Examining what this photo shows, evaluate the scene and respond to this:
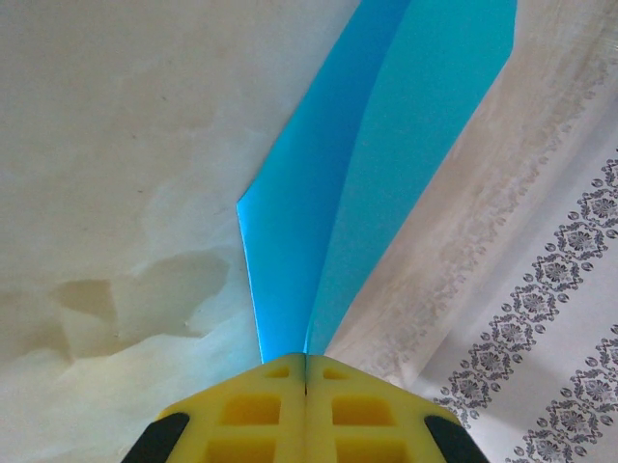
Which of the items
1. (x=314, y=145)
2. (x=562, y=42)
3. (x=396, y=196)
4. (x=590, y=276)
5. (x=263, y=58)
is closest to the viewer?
(x=263, y=58)

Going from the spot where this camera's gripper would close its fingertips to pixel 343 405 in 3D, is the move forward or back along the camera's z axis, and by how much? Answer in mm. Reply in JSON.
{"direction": "back", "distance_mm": 23}

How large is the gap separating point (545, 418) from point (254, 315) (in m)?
0.639

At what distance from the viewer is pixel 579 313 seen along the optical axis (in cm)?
56.2

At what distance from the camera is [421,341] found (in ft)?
1.390

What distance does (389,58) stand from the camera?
9.5 centimetres

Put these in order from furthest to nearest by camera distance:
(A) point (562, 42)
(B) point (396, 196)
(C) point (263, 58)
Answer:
1. (A) point (562, 42)
2. (B) point (396, 196)
3. (C) point (263, 58)

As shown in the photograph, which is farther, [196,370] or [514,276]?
[514,276]

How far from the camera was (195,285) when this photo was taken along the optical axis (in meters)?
0.091

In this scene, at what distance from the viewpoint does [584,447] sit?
53.9cm

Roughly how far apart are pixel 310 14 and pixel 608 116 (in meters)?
0.686

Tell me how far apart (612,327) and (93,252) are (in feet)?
2.262

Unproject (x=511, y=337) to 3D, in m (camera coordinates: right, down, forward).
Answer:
(0.334, 0.164, 0.603)

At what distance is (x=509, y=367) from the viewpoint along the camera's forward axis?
1.963 feet

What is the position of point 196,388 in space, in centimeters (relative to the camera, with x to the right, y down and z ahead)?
(-3.3, 4.8, 11.7)

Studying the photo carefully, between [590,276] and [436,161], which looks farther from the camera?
[590,276]

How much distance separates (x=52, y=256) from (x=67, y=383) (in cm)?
3.3

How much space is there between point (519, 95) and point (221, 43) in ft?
0.615

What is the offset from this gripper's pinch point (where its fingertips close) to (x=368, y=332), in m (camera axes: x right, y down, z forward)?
(0.039, 0.025, 0.136)

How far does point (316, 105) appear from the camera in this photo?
8.5 centimetres

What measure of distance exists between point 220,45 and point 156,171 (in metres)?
0.024

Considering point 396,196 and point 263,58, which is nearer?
point 263,58

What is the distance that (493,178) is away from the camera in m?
0.254

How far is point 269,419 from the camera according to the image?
0.236 feet

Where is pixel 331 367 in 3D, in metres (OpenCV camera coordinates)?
(0.006, 0.029, 0.082)

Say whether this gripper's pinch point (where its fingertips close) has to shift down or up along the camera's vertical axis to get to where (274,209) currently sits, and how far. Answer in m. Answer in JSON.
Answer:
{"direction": "up", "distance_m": 0.040}

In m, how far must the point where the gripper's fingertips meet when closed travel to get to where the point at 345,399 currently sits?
0.025
